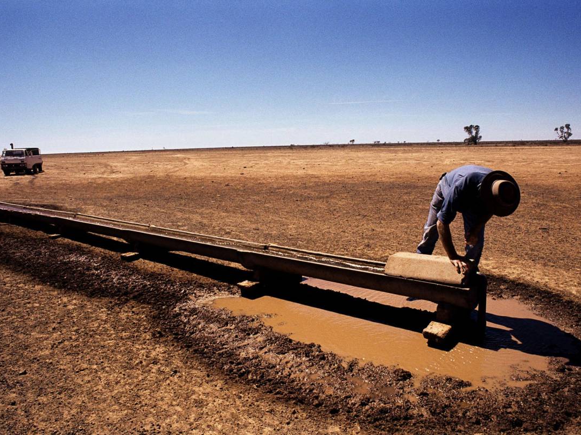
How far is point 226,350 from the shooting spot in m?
3.99

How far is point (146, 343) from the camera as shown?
418 cm

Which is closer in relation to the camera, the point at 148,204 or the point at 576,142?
the point at 148,204

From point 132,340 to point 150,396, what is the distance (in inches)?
42.6

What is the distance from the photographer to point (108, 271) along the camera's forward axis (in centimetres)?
658

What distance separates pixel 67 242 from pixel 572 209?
11.4 metres

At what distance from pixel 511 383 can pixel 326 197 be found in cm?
1069

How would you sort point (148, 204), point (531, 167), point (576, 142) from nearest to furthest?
point (148, 204), point (531, 167), point (576, 142)

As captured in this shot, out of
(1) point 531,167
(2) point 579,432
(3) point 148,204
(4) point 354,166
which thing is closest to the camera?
(2) point 579,432

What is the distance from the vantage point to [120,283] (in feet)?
19.8

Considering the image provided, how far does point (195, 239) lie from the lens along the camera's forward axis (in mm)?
7177

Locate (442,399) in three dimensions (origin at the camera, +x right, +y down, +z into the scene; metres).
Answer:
(1.15, 1.37, 3.15)

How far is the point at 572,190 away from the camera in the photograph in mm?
12994

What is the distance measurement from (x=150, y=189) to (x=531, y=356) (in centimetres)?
1637

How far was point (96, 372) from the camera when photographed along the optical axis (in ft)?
12.0

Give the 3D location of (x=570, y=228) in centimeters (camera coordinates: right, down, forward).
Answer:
(555, 22, 819)

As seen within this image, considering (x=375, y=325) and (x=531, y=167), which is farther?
(x=531, y=167)

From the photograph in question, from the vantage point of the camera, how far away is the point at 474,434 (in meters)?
2.74

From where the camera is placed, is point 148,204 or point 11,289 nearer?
point 11,289

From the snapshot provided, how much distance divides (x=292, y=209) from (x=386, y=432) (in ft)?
29.2

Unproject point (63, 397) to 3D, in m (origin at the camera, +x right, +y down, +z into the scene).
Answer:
(-1.76, 1.40, 3.33)

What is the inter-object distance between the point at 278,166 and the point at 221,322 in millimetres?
22983

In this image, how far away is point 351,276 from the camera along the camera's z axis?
178 inches
